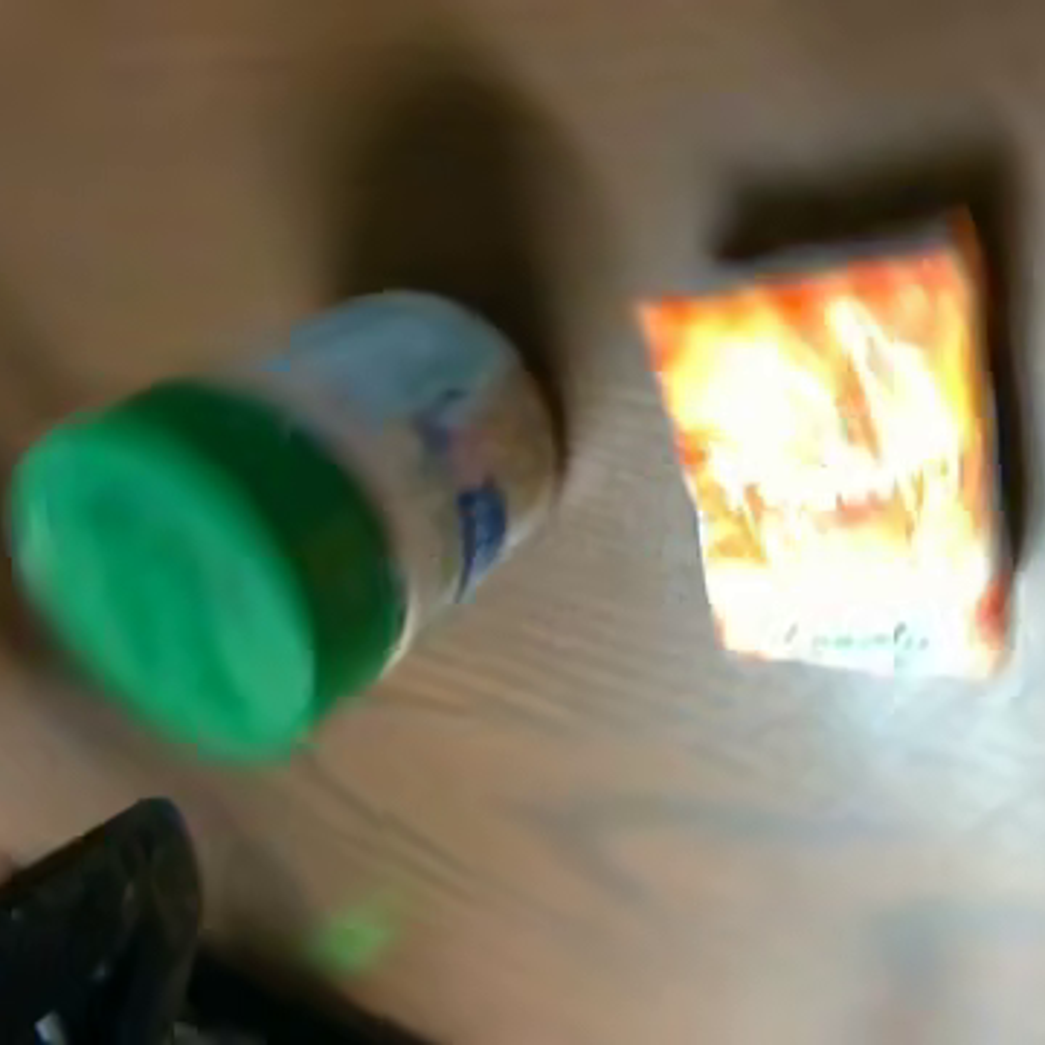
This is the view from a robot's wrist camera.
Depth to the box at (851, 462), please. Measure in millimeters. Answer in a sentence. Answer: From where the picture was taken, the box at (851, 462) is about 152 millimeters away.
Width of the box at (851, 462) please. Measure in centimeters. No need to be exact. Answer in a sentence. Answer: The real-world width of the box at (851, 462) is close to 5 centimeters.
